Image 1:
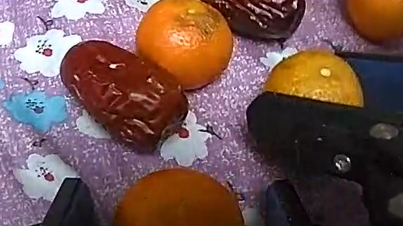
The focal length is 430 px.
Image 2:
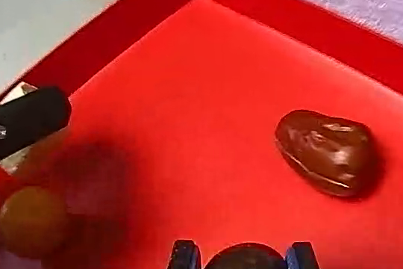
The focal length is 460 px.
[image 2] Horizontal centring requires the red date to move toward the left.
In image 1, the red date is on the left.
